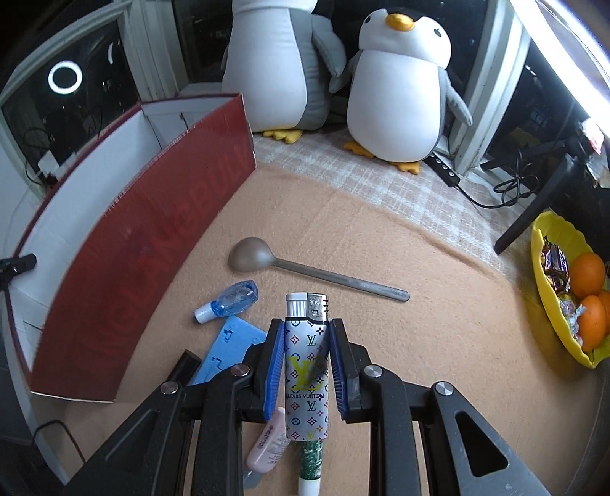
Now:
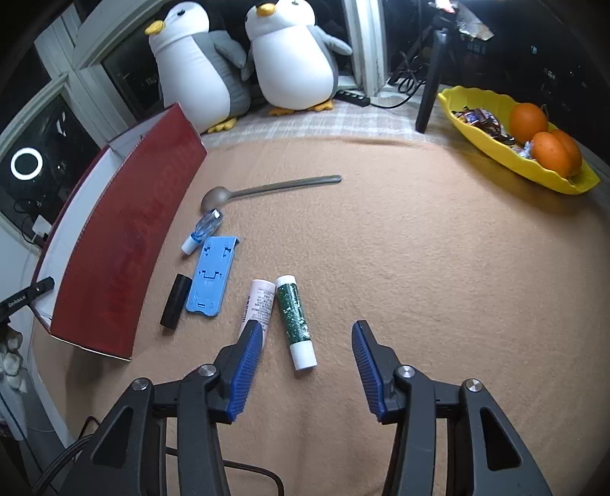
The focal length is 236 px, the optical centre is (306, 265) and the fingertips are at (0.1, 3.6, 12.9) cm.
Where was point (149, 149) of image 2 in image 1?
[190, 147]
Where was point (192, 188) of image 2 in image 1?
[224, 215]
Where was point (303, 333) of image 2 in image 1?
[317, 473]
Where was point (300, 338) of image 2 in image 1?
[313, 477]
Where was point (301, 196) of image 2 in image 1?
[358, 305]
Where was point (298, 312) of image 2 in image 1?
[318, 455]
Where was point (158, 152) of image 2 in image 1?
[199, 155]
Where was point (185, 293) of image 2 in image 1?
[190, 375]
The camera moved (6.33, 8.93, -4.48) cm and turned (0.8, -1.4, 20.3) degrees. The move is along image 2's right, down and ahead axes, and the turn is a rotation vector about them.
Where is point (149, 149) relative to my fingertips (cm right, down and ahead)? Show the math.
Same point in image 1: (190, 147)
Lens distortion: too large to triangulate
Depth by eye ≈ 20.5 cm
Right of the camera ≈ -18.3 cm
Down from the camera ≈ -13.5 cm
Offset = (right, down, depth) − fingertips = (-18.3, -13.5, 20.5) − (0.1, 3.6, 12.9) = (-18.4, -17.1, 7.6) cm
Between the fingers? no
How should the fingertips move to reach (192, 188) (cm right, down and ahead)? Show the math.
Same point in image 1: (224, 215)
Lens distortion: too large to triangulate
Depth by eye ≈ 28.6 cm
Right of the camera ≈ -15.7 cm
Down from the camera ≈ -10.6 cm
Offset = (right, down, depth) − fingertips = (-15.7, -10.6, 28.6) − (0.1, 3.6, 12.9) = (-15.8, -14.2, 15.7) cm
Between the fingers? no
